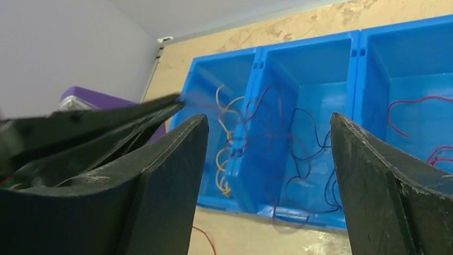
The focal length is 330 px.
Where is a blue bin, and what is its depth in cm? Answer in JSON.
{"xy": [305, 79], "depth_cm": 54.3}
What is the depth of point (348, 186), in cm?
11.5
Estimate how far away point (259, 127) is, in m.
0.456
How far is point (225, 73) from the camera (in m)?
0.589
